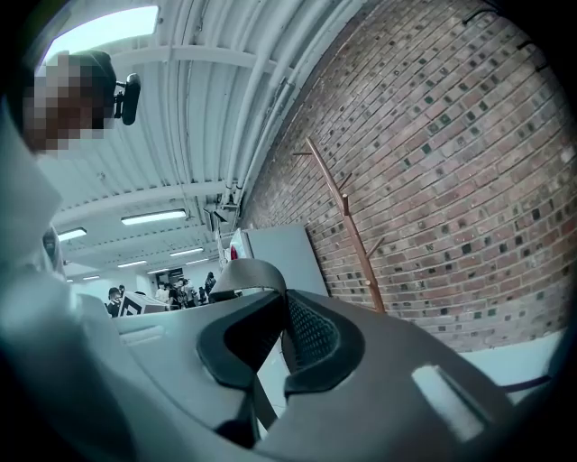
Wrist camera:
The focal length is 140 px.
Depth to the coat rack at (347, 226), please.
47.6 cm
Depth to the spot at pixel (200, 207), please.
277.8 cm
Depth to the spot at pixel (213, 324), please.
5.8 cm
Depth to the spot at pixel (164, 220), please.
262.1 cm
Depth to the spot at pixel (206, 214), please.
265.9 cm
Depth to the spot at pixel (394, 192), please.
56.7 cm
